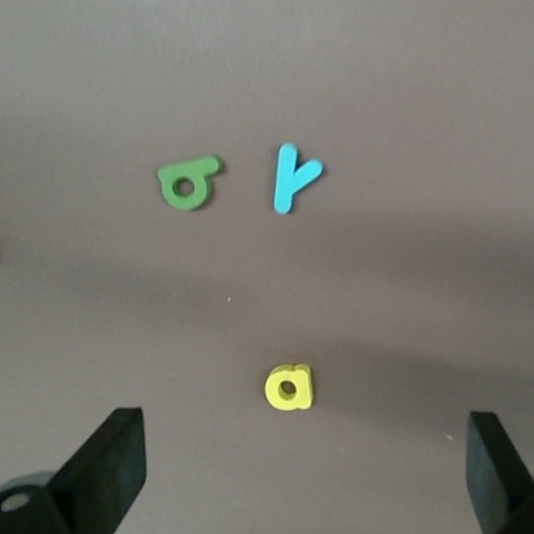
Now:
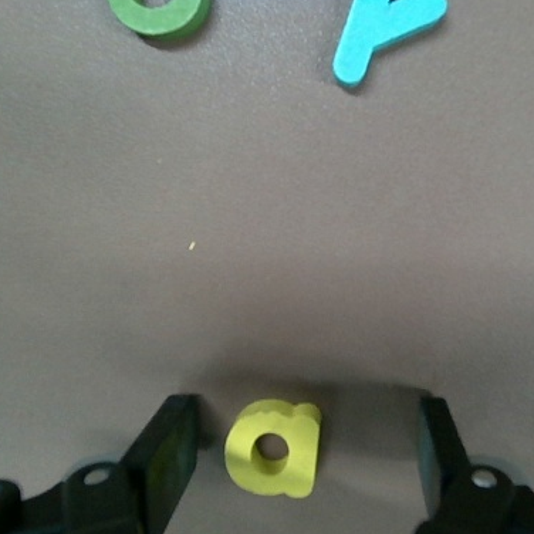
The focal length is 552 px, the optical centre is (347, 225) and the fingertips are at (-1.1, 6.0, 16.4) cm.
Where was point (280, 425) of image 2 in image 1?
[289, 376]
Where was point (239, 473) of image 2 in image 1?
[274, 401]
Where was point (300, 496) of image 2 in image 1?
[306, 408]
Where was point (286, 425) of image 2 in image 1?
[292, 376]
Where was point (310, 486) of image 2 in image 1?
[310, 402]
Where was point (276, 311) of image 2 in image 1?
[276, 322]
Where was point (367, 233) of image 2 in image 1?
[309, 278]
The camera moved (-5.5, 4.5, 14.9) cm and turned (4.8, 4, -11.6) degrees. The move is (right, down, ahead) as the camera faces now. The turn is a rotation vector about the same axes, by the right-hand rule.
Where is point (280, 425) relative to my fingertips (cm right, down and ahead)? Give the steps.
Match in image 1: (289, 376)
Lens distortion: small
Without the rotation = (289, 376) rotated by (-4.8, -4, 11.6) degrees = (213, 409)
Shift in x = 213 - 280 = -67 px
Pixels from centre = 213 - 347 = -134 px
Depth = (focal length * move right - pixels from centre * move ahead) / shift = (552 * (-5.5) - (-134) * 14.9) / (-67) = (-3036 - (-1996.6)) / (-67) = -1039.4 / (-67) = 15.5 cm
Right of the camera = (x - centre x) * depth / focal length = (280 - 347) * 15.5 / 552 = -1.9 cm
Down from the camera = (y - centre y) * depth / focal length = (425 - 225) * 15.5 / 552 = 5.6 cm
Offset = (right, down, depth) - fingertips = (-1.9, 5.6, 15.5) - (-1.1, 6.0, 16.4) = (-0.8, -0.4, -0.9) cm
Would closing now pinch that exact spot? yes
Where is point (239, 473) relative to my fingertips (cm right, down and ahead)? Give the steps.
Match in image 1: (274, 401)
Lens distortion: small
Without the rotation = (274, 401) rotated by (-4.8, -4, 11.6) degrees = (191, 433)
Shift in x = 191 - 239 = -48 px
Pixels from centre = 191 - 347 = -156 px
Depth = (focal length * move right - pixels from centre * move ahead) / shift = (552 * (-5.5) - (-156) * 14.9) / (-48) = (-3036 - (-2324.4)) / (-48) = -711.6 / (-48) = 14.8 cm
Right of the camera = (x - centre x) * depth / focal length = (239 - 347) * 14.8 / 552 = -2.9 cm
Down from the camera = (y - centre y) * depth / focal length = (473 - 225) * 14.8 / 552 = 6.6 cm
Offset = (right, down, depth) - fingertips = (-2.9, 6.6, 14.8) - (-1.1, 6.0, 16.4) = (-1.8, 0.6, -1.6) cm
Would closing now pinch that exact spot? yes
